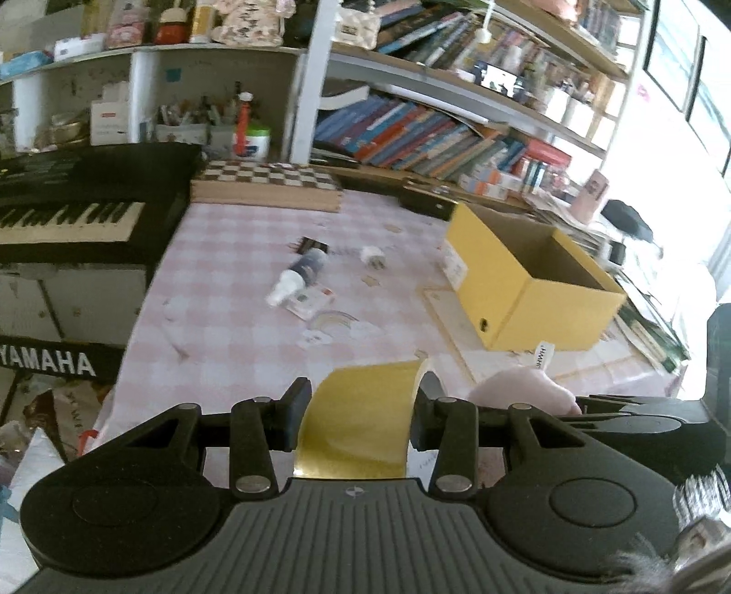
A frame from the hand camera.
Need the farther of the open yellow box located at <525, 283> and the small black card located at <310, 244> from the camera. The small black card.
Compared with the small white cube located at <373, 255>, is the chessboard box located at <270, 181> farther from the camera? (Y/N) Y.
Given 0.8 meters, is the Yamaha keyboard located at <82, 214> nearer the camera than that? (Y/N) Y.
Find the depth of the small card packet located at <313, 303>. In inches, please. Approx. 16.6 inches.
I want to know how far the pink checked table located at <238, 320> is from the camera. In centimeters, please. Approx. 37.0 centimeters.
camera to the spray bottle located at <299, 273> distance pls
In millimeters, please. Approx. 415 millimeters.
